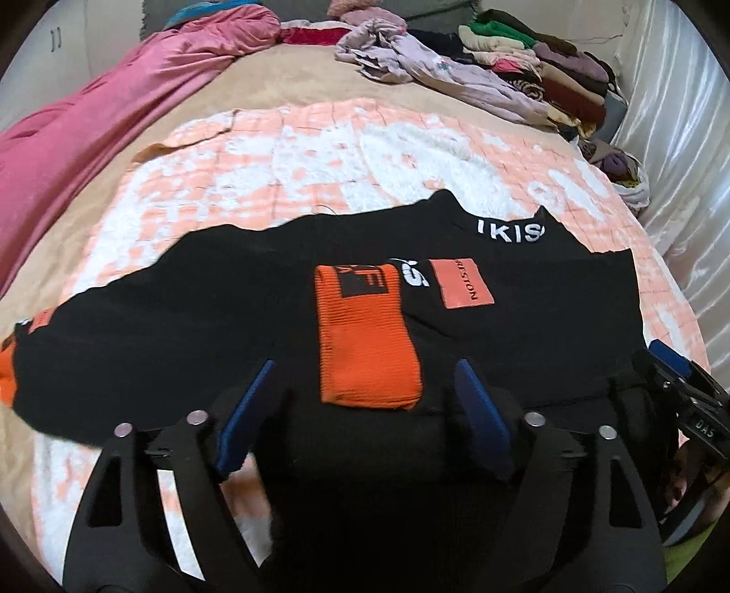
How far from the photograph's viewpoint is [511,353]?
16.6 cm

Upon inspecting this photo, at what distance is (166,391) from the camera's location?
0.123 metres

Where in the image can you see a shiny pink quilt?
(114, 105)

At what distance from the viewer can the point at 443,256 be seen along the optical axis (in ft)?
0.695

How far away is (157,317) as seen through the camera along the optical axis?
0.153m

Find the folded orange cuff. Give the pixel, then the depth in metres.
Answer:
(365, 338), 0.156 metres

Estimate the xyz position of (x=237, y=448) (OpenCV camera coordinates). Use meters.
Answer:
(-0.037, 0.045, 0.066)

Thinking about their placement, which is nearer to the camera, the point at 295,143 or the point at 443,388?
the point at 443,388

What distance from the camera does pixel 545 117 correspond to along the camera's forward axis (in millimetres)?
537

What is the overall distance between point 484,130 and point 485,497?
56.8 cm

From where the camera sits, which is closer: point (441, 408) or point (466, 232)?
point (441, 408)

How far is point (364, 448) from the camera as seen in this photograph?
0.417ft

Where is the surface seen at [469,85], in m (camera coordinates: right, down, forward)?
(0.275, -0.540, 0.552)

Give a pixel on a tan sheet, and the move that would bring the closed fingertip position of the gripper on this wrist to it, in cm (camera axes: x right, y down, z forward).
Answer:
[292, 78], offset (-17.4, -55.3, 39.3)

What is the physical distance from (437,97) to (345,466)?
27.90 inches

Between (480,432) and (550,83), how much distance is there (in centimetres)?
178.7

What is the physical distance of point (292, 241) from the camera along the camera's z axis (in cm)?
19.4

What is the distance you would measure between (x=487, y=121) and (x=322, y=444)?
2.140 ft

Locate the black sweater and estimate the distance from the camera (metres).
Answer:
(228,315), 0.157 metres

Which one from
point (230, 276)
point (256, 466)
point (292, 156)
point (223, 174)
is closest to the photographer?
point (256, 466)

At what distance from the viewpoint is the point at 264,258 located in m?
0.177
